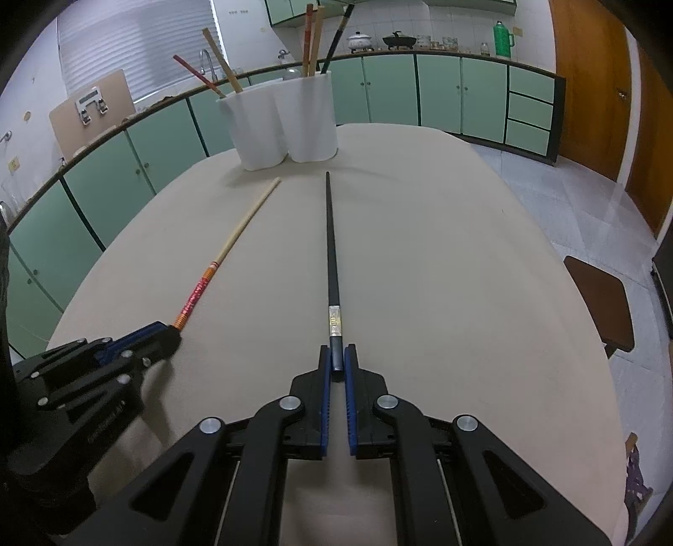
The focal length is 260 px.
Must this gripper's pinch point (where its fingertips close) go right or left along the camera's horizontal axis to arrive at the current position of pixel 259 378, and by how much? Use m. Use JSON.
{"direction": "left", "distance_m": 0.042}

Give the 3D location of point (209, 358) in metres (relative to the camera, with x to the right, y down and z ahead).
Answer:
(-0.076, 0.043, 0.138)

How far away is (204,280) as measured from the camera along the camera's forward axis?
0.182 metres

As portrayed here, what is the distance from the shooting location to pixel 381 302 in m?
0.147

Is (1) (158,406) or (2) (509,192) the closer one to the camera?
(1) (158,406)

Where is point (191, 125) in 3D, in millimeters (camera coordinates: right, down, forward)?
(-888, -980, 1164)

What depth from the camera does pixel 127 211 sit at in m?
1.040

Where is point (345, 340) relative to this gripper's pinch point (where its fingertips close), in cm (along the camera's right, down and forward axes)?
(0.4, -0.8, 0.5)

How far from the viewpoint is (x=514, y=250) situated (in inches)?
6.16

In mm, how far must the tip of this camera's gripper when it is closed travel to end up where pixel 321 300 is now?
39

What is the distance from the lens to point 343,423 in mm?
105

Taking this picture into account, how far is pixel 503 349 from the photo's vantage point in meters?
0.113

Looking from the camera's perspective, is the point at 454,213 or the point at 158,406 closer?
the point at 158,406

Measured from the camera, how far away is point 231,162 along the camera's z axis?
15.27 inches

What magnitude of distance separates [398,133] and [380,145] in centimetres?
6.9

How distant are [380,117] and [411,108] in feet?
1.038

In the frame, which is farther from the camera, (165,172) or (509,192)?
(165,172)

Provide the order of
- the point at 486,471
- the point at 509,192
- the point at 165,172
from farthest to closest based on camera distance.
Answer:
1. the point at 165,172
2. the point at 509,192
3. the point at 486,471

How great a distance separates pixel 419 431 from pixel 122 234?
1.540 feet

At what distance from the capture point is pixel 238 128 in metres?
0.276

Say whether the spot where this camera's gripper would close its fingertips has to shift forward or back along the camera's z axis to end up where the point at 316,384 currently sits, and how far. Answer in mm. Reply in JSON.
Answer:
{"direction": "back", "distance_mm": 39}

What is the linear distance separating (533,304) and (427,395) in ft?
0.295

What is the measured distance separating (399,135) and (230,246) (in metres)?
0.309

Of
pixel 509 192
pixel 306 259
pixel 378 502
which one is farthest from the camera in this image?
pixel 509 192

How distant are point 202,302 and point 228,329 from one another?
3.8cm

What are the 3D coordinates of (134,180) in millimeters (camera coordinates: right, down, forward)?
(-1116, -584, 1012)

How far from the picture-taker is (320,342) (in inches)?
5.35
